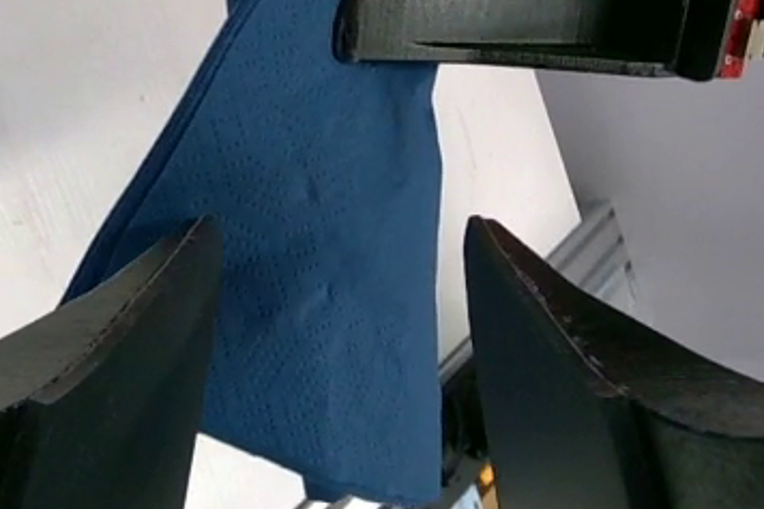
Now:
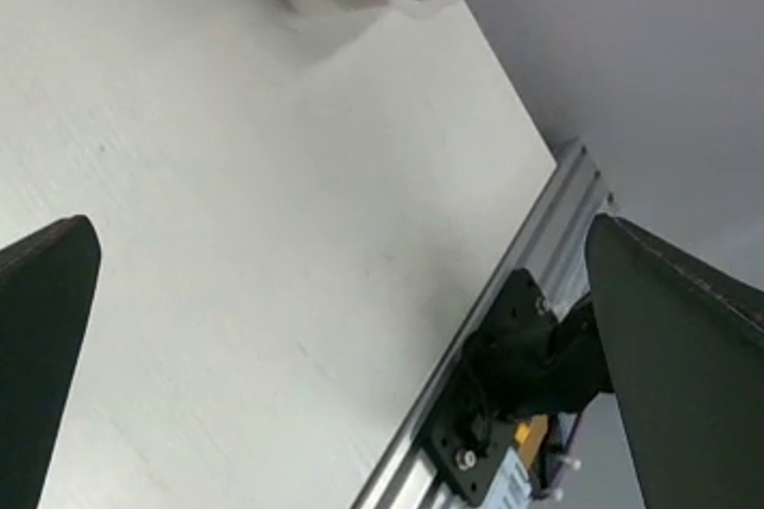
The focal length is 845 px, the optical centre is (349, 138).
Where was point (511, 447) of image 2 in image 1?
[474, 485]
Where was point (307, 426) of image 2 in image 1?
hidden
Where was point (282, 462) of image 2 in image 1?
hidden
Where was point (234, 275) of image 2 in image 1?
hidden
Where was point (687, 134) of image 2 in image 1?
[718, 218]
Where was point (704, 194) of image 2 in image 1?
[723, 282]
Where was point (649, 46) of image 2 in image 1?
[697, 123]
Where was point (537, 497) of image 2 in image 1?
out of view
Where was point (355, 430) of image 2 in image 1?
hidden
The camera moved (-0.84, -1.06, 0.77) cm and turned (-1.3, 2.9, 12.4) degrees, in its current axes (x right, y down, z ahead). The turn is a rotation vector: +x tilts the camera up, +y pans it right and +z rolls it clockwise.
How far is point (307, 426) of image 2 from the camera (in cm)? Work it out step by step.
Match in image 1: hidden, so can't triangulate
Estimated depth ~ 50.3 cm
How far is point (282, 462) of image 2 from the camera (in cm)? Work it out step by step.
Match in image 1: hidden, so can't triangulate
Estimated depth ~ 48.2 cm
